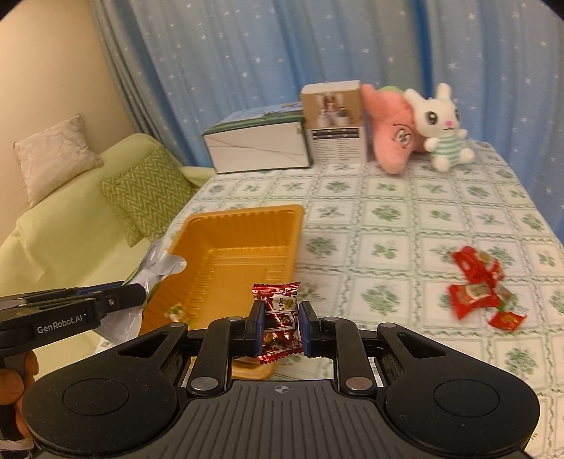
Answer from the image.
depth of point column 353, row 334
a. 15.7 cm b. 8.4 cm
b
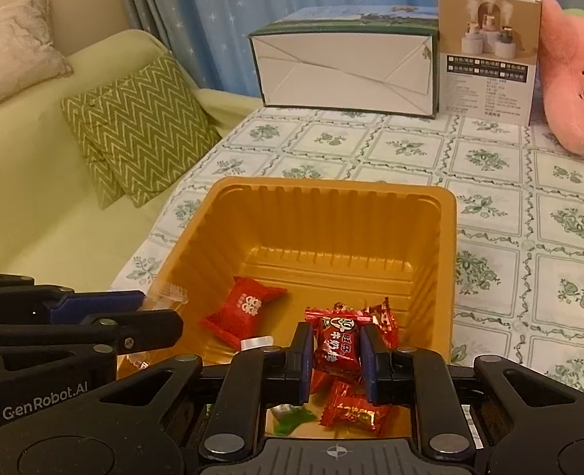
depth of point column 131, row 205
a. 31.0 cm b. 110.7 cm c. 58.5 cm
b
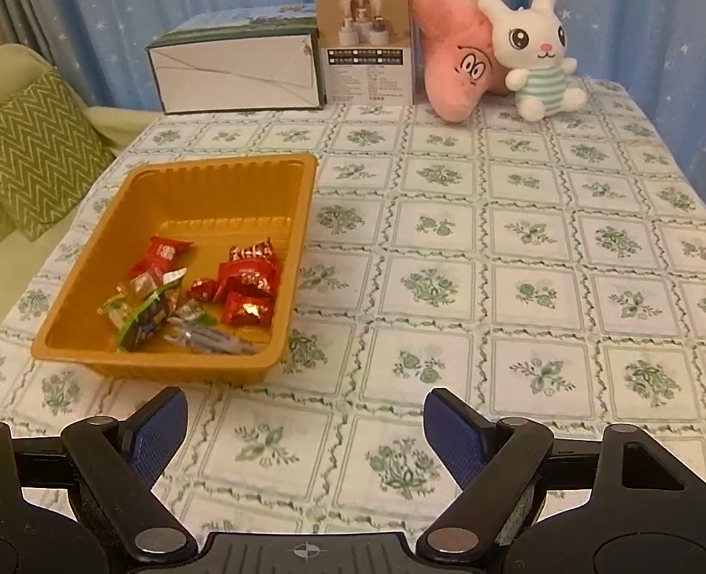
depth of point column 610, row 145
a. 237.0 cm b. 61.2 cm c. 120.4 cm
b
